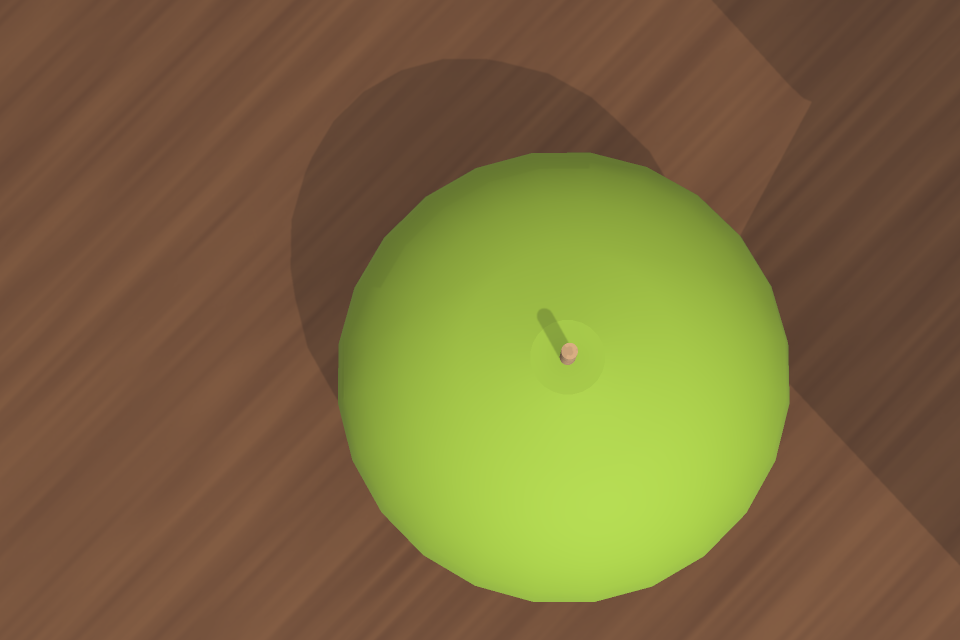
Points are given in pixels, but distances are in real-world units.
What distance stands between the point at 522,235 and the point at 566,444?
3.5cm

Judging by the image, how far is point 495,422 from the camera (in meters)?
0.22

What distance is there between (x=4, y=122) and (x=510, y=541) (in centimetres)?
15.6

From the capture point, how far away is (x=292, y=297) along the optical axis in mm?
297

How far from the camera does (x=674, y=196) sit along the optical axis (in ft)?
0.78

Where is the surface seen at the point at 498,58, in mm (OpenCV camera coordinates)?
(4, -57, 302)

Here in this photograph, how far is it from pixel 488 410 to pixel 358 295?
1.49 inches

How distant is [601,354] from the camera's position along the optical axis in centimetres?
21.8

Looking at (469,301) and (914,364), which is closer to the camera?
(469,301)

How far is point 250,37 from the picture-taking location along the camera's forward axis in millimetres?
304

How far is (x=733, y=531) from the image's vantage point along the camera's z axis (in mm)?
289

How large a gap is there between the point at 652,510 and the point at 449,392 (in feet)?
0.12

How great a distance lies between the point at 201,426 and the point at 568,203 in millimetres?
108

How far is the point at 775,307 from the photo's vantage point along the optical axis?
0.24 metres

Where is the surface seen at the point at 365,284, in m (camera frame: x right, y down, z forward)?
(-0.020, -0.006, 0.242)

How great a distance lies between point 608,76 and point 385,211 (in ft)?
0.18

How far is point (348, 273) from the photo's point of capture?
0.976 feet

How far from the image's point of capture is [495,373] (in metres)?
0.22

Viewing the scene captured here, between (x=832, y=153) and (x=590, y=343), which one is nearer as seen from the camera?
(x=590, y=343)

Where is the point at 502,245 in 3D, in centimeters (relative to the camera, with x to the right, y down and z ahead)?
(0.4, -1.2, 22.5)
